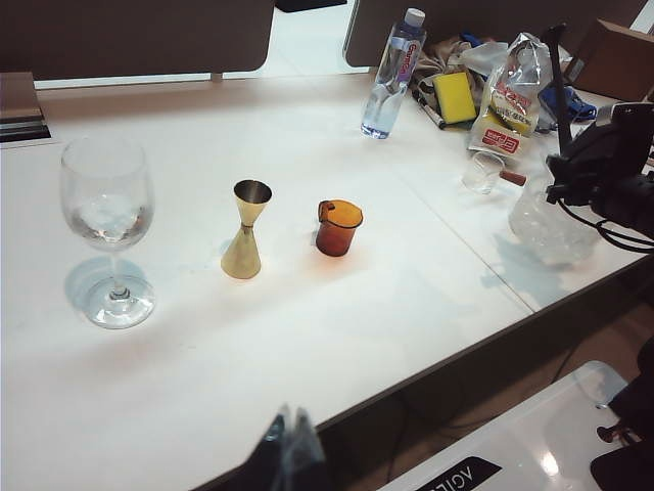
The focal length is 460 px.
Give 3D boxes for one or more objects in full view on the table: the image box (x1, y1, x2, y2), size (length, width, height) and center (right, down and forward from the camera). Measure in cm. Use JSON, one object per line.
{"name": "clear wine glass", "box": [60, 138, 155, 329], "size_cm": [7.2, 6.3, 19.6], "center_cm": [-21.4, -0.2, 47.0]}
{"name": "gold metal jigger", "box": [221, 180, 272, 279], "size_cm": [4.6, 4.1, 12.2], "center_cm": [-10.0, -1.5, 57.3]}
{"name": "amber glass cup", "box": [316, 199, 363, 257], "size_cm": [6.2, 5.7, 6.2], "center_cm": [1.1, -2.4, 66.2]}

